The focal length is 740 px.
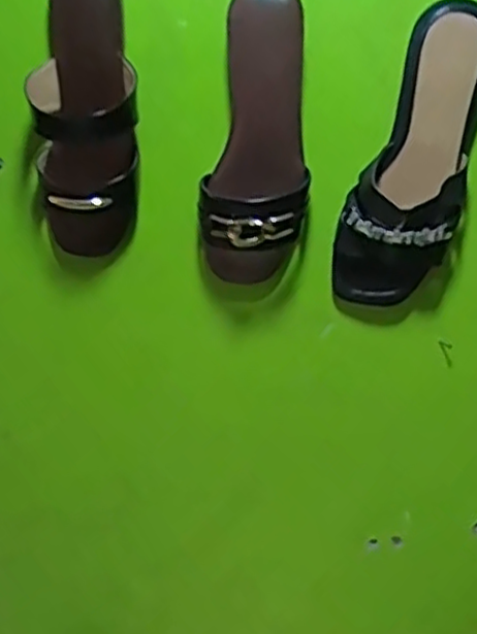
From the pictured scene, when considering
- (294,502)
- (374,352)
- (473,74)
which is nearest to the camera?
(473,74)

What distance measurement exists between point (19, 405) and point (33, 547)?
213 millimetres

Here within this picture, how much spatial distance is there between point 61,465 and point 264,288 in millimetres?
330

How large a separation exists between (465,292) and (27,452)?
49.5 cm

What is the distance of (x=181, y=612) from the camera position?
0.908m

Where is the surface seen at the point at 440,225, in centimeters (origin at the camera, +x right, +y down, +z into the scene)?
(16.5, -7.5, 62.6)

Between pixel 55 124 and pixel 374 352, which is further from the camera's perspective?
pixel 374 352

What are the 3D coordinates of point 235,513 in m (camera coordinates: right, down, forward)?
(-0.003, 0.231, 0.860)

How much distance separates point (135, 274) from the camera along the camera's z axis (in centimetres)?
71.0

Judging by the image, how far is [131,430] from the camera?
0.824 m

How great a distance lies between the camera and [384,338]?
712 mm

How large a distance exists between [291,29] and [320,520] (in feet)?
1.693

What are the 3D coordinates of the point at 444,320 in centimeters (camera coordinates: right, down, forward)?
(19.0, 0.4, 69.9)

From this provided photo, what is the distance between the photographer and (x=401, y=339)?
2.331 feet

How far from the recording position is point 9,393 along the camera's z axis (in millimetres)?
776

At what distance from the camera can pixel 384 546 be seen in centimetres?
82.1

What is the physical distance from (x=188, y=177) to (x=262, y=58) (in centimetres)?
12.0

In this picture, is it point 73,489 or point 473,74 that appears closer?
point 473,74

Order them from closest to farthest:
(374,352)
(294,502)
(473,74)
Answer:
(473,74), (374,352), (294,502)

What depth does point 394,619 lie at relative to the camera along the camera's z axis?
0.848m

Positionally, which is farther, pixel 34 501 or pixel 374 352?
pixel 34 501

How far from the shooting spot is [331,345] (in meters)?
0.719

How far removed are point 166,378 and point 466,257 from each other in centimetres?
32.6
